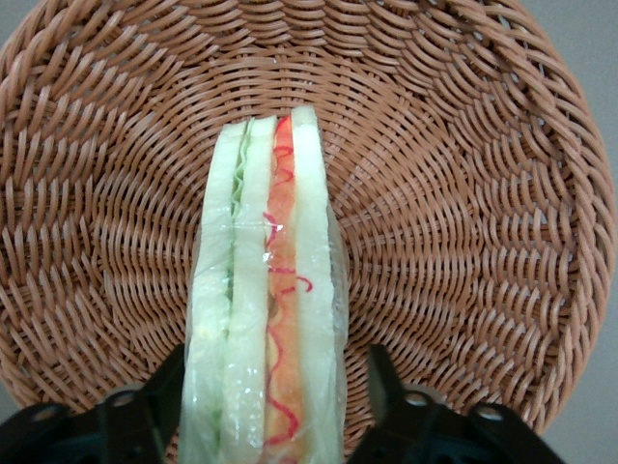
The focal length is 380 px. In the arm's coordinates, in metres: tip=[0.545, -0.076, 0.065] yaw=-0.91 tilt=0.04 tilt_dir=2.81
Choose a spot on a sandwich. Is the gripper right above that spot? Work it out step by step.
Sandwich: at (266, 301)
Spot straight below the gripper: (283, 357)
Offset right in the picture ≈ -0.002 m
Offset up in the picture ≈ 0.038 m
Picture right, in the arm's axes = (cos(yaw), sin(yaw)) = (cos(-0.91), sin(-0.91)) = (0.614, -0.790)
Picture up, in the arm's axes = (-sin(yaw), cos(yaw)) = (0.790, 0.614)
Move = offset right · picture right + offset up · picture up = -0.002 · (0.614, -0.790) + 0.038 · (0.790, 0.614) = (0.029, 0.025) m
Goal = tip + move = (0.545, -0.076) + (0.029, 0.025) = (0.574, -0.051) m
Distance to move = √(0.029² + 0.025²) = 0.038 m
Lined up (within 0.02 m)? 0.038 ≥ 0.02, so no
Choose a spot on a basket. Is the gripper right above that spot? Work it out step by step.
Basket: at (463, 193)
Spot straight below the gripper: (283, 357)
Offset right in the picture ≈ 0.093 m
Offset up in the picture ≈ 0.067 m
Picture right, in the arm's axes = (cos(yaw), sin(yaw)) = (cos(-0.91), sin(-0.91)) = (0.614, -0.790)
Picture up, in the arm's axes = (-sin(yaw), cos(yaw)) = (0.790, 0.614)
Move = offset right · picture right + offset up · picture up = 0.093 · (0.614, -0.790) + 0.067 · (0.790, 0.614) = (0.110, -0.032) m
Goal = tip + move = (0.545, -0.076) + (0.110, -0.032) = (0.655, -0.108) m
Distance to move = √(0.110² + (-0.032)²) = 0.115 m
Lined up (within 0.02 m)? 0.115 ≥ 0.02, so no
